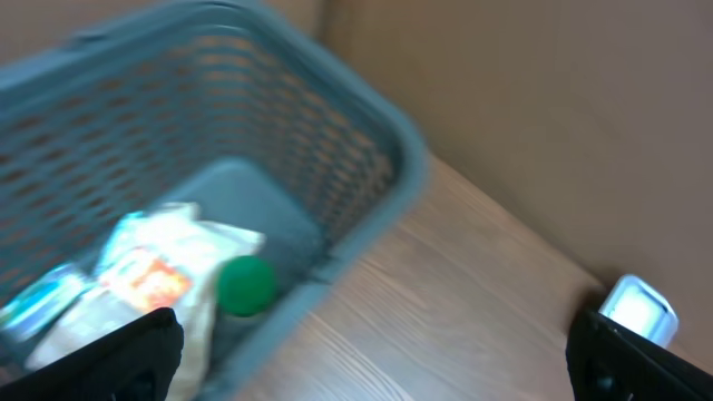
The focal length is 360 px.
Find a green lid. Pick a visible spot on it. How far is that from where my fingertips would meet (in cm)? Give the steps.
Where the fingertips would meet: at (354, 329), depth ≈ 9.5 cm
Green lid: at (246, 289), depth ≈ 39.9 cm
Forward = object depth − fingertip depth = 39.9 − 9.5 = 30.4 cm
Right of the fingertips ≈ -12.2 cm
Down from the fingertips ≈ 6.3 cm
Distance = √(forward² + right² + down²) = √(30.4² + (-12.2)² + 6.3²) = 33.4 cm
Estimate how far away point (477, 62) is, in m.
0.567
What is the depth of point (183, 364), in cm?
39.8
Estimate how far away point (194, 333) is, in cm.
41.3
